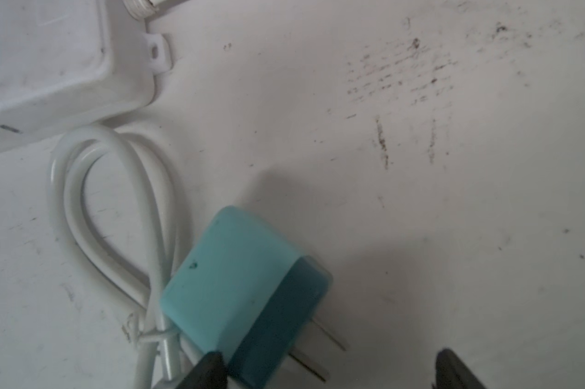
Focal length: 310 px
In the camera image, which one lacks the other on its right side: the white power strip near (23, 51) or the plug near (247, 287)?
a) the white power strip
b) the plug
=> b) the plug
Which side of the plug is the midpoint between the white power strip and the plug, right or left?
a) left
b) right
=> a) left
